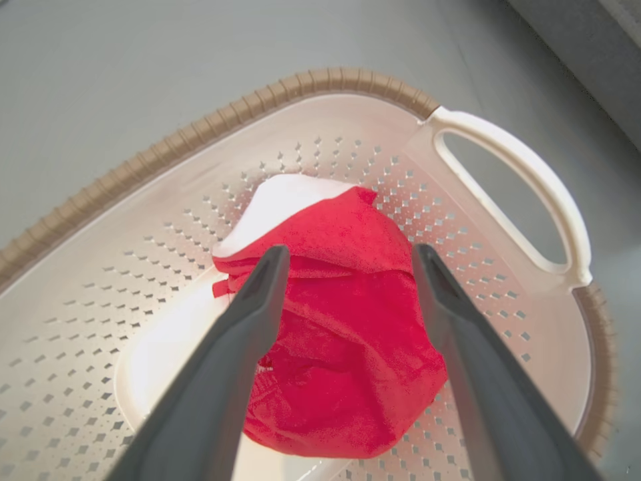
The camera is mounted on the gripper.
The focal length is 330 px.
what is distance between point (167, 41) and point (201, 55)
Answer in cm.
Straight line: 4 centimetres.
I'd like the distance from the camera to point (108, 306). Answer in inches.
The depth is 9 inches.
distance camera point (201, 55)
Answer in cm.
Around 34 centimetres.
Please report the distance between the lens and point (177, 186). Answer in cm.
About 19 centimetres.
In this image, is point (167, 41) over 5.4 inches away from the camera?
yes
